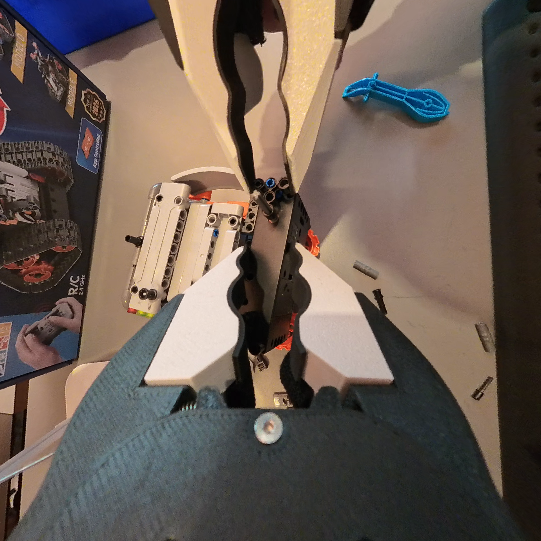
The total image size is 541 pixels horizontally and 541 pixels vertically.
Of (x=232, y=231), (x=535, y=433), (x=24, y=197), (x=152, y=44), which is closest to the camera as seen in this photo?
(x=232, y=231)

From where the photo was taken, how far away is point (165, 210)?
154mm

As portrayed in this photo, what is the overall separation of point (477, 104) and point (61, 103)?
15.94 inches

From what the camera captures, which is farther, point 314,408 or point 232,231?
point 232,231

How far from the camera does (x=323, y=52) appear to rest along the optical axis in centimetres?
8.9

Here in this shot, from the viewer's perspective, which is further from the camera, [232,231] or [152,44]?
[152,44]

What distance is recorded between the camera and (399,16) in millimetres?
231

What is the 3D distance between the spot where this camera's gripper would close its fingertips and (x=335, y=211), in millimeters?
112

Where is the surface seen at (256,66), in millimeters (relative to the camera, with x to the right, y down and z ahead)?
(-8, -123, 137)

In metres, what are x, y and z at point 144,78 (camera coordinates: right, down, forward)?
(-0.155, -0.236, 0.279)

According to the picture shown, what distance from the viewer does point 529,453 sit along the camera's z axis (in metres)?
0.18

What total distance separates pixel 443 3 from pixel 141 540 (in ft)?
1.34

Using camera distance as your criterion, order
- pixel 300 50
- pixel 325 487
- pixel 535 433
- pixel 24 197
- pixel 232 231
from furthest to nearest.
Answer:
pixel 24 197 > pixel 535 433 > pixel 232 231 > pixel 300 50 > pixel 325 487

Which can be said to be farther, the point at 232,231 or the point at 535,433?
the point at 535,433

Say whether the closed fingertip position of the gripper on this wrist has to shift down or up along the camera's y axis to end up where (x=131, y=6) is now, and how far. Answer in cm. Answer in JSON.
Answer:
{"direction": "up", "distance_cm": 28.9}

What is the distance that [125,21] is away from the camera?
276 mm

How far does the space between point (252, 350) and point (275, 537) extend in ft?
0.32

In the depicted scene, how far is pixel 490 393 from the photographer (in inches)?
7.82

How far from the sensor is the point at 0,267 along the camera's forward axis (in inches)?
7.60

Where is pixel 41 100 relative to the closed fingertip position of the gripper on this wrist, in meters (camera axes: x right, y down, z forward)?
(-0.213, -0.142, 0.059)

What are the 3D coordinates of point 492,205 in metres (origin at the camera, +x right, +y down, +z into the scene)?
(0.201, -0.059, 0.205)

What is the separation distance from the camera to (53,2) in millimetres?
244

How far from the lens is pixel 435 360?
0.21 m

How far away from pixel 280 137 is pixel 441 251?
0.650 feet

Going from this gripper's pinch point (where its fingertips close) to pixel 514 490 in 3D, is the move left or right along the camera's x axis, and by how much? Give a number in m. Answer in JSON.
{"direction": "right", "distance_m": 0.198}

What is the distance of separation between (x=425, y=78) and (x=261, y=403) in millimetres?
362

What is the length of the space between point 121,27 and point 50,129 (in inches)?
6.97
